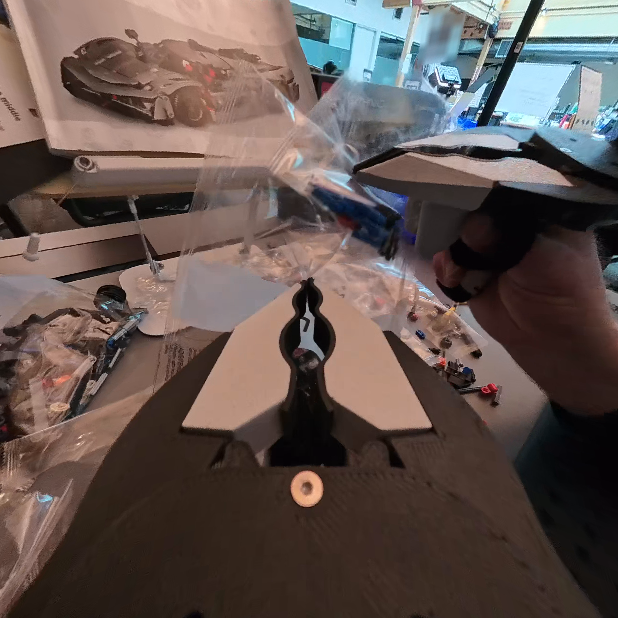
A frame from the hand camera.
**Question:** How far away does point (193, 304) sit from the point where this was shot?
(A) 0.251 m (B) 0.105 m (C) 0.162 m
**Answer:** C

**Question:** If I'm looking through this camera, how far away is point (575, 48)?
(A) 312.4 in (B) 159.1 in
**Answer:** B

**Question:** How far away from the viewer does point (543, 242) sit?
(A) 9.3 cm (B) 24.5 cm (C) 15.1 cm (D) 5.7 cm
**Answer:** C

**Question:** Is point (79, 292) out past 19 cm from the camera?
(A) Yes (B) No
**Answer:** A

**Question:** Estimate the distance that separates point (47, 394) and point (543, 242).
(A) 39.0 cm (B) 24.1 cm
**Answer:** A

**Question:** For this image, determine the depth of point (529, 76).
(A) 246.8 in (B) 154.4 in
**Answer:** B

